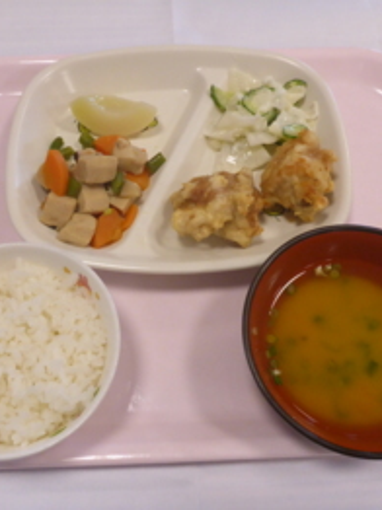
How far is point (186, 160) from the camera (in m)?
0.371
